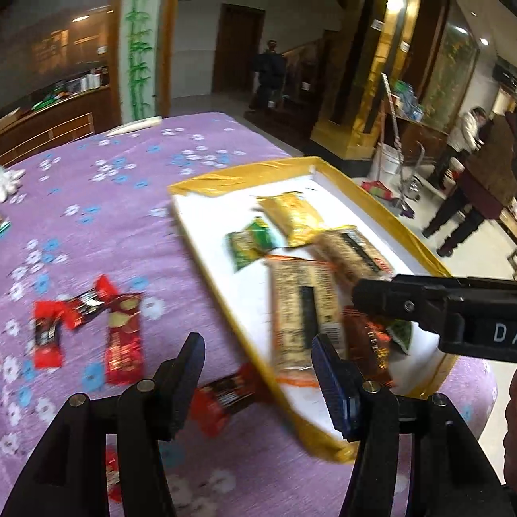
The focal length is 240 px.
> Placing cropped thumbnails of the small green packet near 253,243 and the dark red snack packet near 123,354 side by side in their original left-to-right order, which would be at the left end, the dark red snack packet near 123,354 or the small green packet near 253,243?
The dark red snack packet
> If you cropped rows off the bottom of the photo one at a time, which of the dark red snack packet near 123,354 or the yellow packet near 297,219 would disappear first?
The dark red snack packet
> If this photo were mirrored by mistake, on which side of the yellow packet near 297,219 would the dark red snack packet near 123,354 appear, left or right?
Right
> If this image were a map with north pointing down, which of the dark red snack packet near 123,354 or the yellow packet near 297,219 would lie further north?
The dark red snack packet
